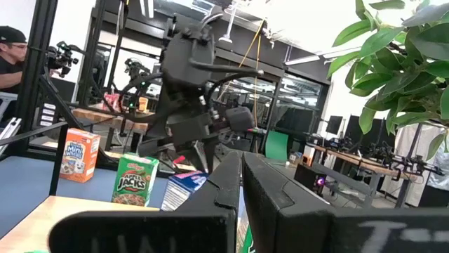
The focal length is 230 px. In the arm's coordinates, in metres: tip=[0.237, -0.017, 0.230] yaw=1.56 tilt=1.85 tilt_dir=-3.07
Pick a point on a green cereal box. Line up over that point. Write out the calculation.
Green cereal box: at (137, 168)
Going straight down, the gripper lands: below the image
Offset right in the image ≈ -0.158 m
Offset up in the image ≈ 0.365 m
Image right, in the arm's axes = (cos(yaw), sin(yaw)) = (cos(1.56), sin(1.56)) = (0.011, 1.000)
Image up, in the arm's axes = (-sin(yaw), cos(yaw)) = (-1.000, 0.011)
Move = offset right × image right + offset up × image up = -0.158 × (0.011, 1.000) + 0.365 × (-1.000, 0.011) = (-0.367, -0.154) m
Goal = tip + move = (0.237, -0.017) + (-0.367, -0.154) = (-0.130, -0.171) m
Distance to move = √((-0.367)² + (-0.154)²) = 0.398 m
Lined up before moving (within 0.02 m)? 0.398 ≥ 0.02, so no
